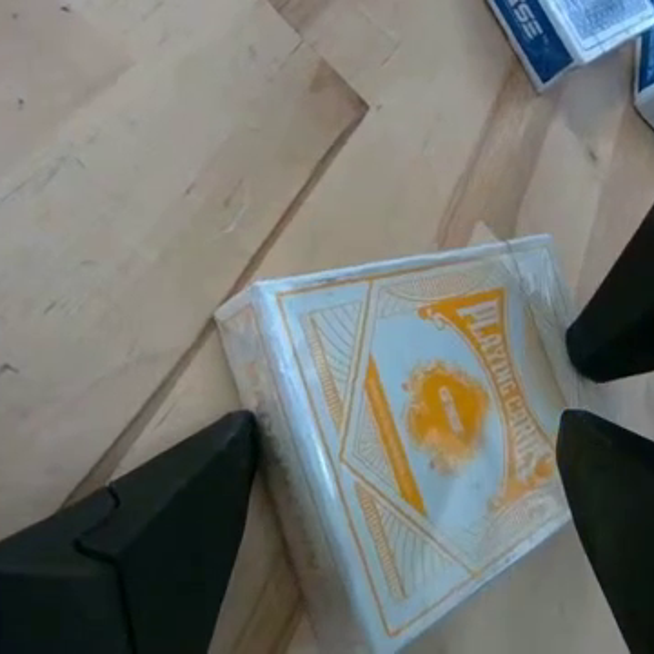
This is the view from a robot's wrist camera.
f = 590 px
my fingertips and the card pack @ (404, 462): how far apart in inches? Number only.
Answer: 0.3
